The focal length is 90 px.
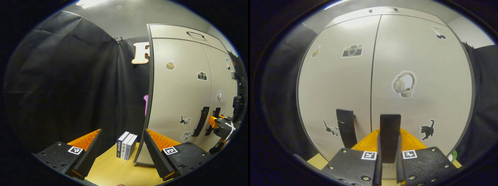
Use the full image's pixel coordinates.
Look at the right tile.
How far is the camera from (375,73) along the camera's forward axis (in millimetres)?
152

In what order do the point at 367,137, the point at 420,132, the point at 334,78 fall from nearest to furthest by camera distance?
the point at 367,137, the point at 420,132, the point at 334,78

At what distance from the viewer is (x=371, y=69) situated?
0.153 metres

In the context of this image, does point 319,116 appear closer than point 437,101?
No

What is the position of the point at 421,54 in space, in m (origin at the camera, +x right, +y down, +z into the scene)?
(0.093, -0.093, 0.134)

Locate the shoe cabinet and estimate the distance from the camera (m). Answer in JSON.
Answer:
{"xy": [418, 57], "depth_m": 0.136}

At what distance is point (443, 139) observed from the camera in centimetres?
11.8

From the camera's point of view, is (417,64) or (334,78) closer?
(417,64)

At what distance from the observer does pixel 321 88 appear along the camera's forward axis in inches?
6.92

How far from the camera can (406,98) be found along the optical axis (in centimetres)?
14.0

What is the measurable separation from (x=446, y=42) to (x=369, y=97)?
0.262 metres

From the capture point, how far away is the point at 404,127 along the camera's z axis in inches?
5.49

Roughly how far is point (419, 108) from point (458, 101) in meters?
0.108

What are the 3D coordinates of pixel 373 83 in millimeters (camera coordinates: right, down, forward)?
(-1, -21, 152)

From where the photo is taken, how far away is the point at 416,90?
0.447ft

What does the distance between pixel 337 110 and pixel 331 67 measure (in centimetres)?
11.6

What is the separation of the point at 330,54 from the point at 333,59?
0.095 ft

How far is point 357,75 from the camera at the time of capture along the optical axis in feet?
0.519
